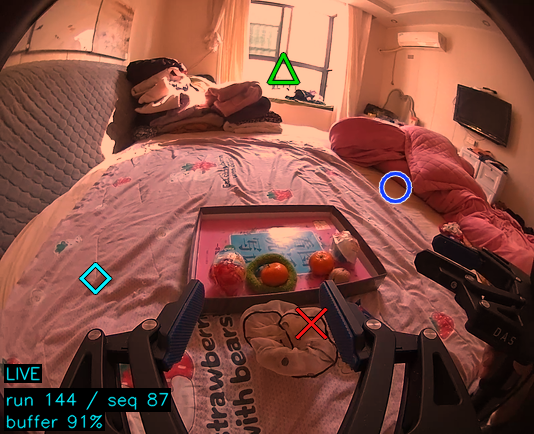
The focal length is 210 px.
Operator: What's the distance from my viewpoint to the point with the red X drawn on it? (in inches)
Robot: The depth is 7.7 in.
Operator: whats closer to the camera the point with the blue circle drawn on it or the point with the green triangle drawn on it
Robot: That's the point with the blue circle drawn on it.
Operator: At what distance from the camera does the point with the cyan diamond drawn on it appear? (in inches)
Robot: I'd estimate 9.7 in.
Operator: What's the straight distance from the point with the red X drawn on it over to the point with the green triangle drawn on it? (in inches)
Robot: My estimate is 148.7 in.
